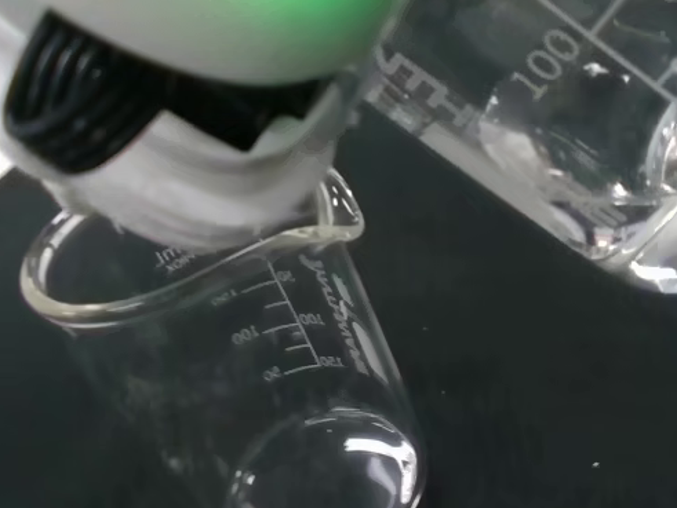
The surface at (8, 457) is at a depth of 299 millimeters.
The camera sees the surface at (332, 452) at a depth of 246 millimeters.
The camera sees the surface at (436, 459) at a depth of 236 millimeters.
